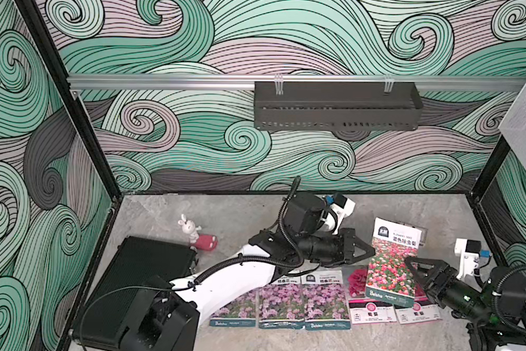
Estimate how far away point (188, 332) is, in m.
0.48
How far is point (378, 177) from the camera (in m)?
1.24
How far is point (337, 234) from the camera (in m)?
0.76
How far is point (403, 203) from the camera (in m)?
1.21
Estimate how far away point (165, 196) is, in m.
1.25
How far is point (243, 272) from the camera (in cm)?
58.5
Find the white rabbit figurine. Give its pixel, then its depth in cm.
(189, 226), 104.7 cm
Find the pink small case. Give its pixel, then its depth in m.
(204, 241), 1.102 m
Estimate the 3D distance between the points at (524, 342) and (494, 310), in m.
0.06
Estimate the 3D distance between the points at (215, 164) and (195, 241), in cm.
26.3
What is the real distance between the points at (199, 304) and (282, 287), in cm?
51.6
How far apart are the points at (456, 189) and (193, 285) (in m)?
1.05
